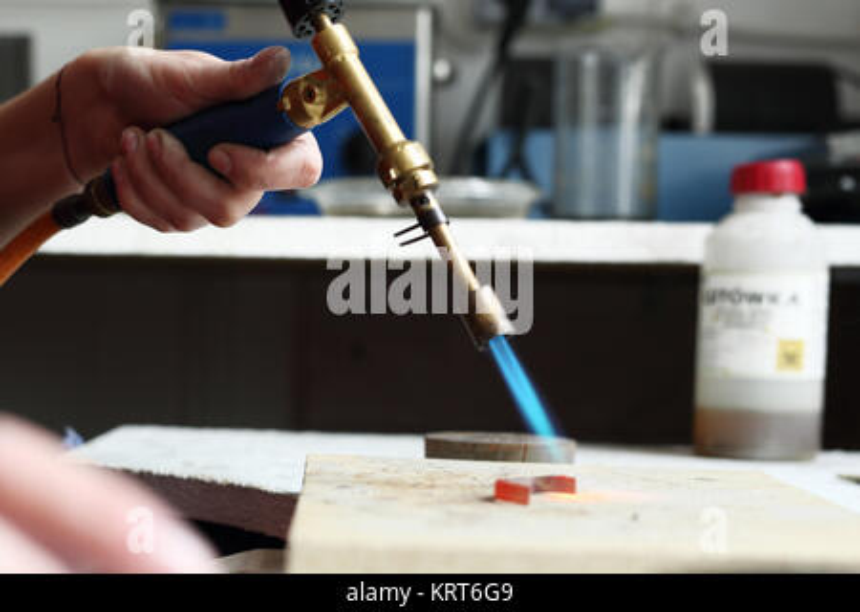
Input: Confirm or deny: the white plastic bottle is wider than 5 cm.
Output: Yep
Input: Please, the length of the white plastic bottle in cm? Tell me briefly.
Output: Roughly 17.0 cm at its longest.
